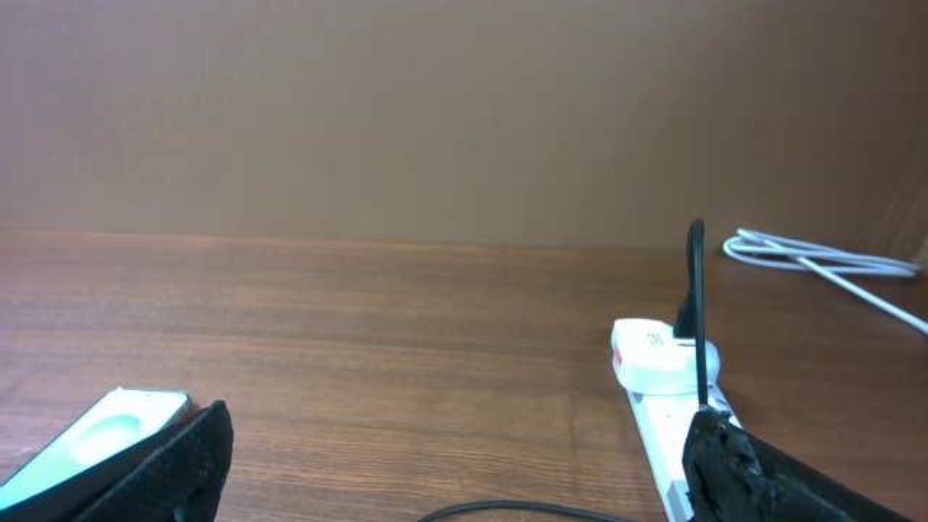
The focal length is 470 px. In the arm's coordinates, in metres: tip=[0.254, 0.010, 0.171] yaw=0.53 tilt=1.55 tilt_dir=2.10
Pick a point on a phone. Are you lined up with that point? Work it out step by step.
Phone: pixel (134, 412)
Where the gripper would land if lowered straight down: below the image
Offset right in the image ≈ -0.237 m
Offset up in the image ≈ 0.187 m
Image right, in the arm's axes = (cos(yaw), sin(yaw)) = (cos(0.53), sin(0.53)) = (0.863, 0.506)
Image up, in the arm's axes = (-sin(yaw), cos(yaw)) = (-0.506, 0.863)
Move = offset right × image right + offset up × image up = -0.237 × (0.863, 0.506) + 0.187 × (-0.506, 0.863) = (-0.299, 0.041) m
Target = tip + move = (0.254, 0.010) + (-0.299, 0.041) = (-0.045, 0.051) m
Distance to move = √((-0.299)² + 0.041²) = 0.302 m
Lined up (within 0.02 m)? 0.302 ≥ 0.02, so no
